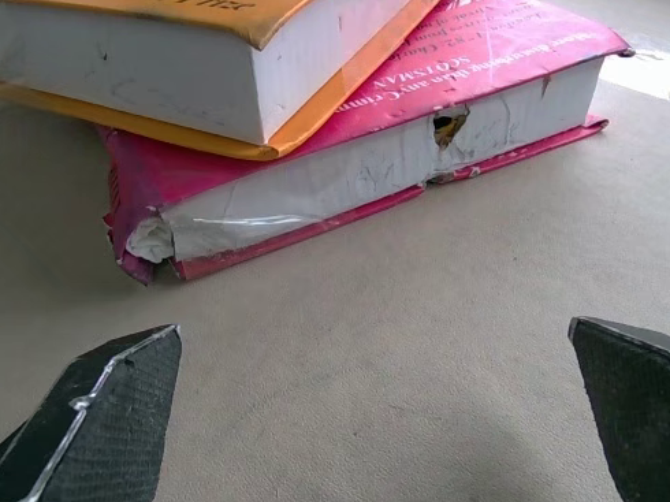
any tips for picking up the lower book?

Take the top book off first, and avoid the torn corner.

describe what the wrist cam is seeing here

A thick book with an orange-yellow cover lies on top of a battered pink one at the top of the view. Both rest on a plain greyish surface, and the lower book has a torn corner and a hole in its page edges. Two dark gripper fingers show at the lower left and right, with nothing between them.

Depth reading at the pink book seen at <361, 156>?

0.148 m

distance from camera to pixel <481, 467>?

0.099 m

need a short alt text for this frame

Two thick, worn books stacked on a grey surface in front of an open robot gripper.

